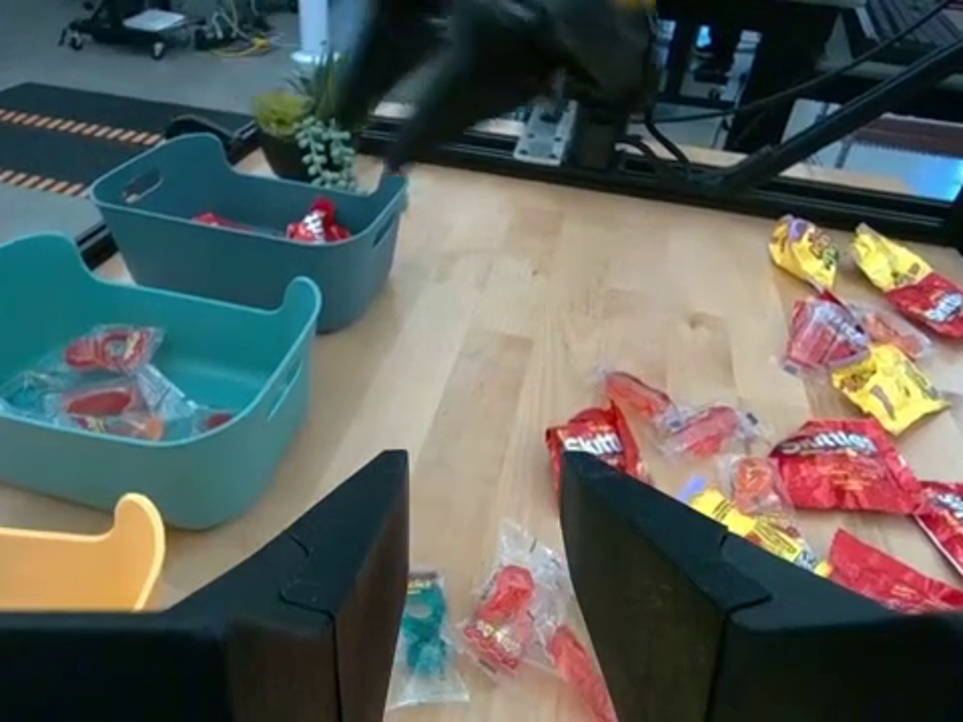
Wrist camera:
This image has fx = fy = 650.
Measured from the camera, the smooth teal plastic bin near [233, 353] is 40.4 cm away.
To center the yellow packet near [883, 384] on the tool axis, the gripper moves 28.0 cm to the right and 9.8 cm down.
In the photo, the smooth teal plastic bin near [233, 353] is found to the left of the gripper.
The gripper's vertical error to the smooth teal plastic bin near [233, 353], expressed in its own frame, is 7.5 cm down.
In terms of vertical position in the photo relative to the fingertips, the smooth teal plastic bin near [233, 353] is further up.
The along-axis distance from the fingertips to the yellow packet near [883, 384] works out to 29.5 cm.
